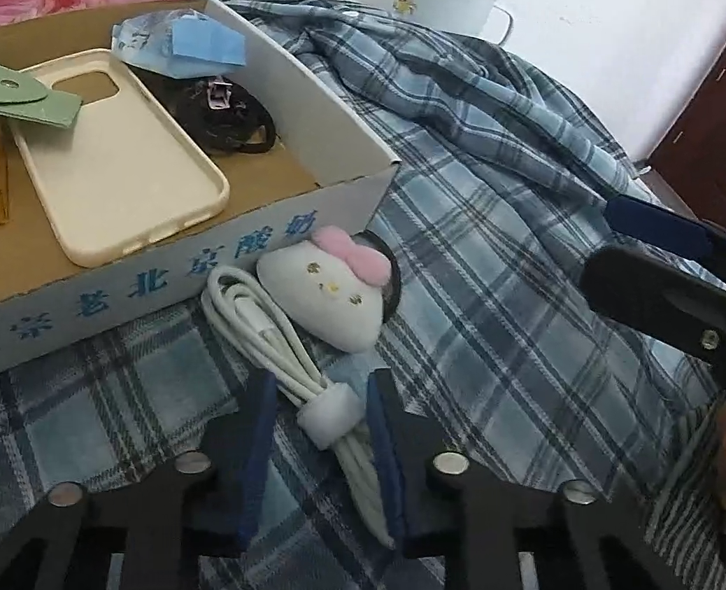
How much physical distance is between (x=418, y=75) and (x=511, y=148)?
3.41 inches

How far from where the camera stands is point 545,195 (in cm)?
27.5

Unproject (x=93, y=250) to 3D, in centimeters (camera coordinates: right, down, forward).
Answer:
(-9.4, -1.5, 12.9)

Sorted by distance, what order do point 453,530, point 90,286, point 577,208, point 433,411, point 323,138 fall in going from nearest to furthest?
point 453,530 < point 90,286 < point 433,411 < point 323,138 < point 577,208

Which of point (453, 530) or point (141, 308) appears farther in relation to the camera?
point (141, 308)

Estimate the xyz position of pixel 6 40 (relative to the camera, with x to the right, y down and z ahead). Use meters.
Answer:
(-0.187, -0.134, 0.137)

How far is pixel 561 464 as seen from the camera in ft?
0.513

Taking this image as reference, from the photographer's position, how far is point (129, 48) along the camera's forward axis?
0.569 feet

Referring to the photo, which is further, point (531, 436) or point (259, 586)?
point (531, 436)

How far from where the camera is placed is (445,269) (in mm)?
198

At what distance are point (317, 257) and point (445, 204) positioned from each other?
10.8 cm

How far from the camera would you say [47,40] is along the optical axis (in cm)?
15.7

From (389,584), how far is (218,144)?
0.612 ft

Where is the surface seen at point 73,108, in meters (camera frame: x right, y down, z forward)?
(-0.132, -0.085, 0.151)

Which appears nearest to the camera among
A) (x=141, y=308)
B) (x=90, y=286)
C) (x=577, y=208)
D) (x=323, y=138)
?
(x=90, y=286)

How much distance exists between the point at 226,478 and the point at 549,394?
0.149 meters

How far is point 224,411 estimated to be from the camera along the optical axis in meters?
0.125

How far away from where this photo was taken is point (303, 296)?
5.33 inches

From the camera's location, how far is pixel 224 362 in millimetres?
133

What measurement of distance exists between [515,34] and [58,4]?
0.726m

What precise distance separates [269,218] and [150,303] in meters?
0.047

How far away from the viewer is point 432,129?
0.273m
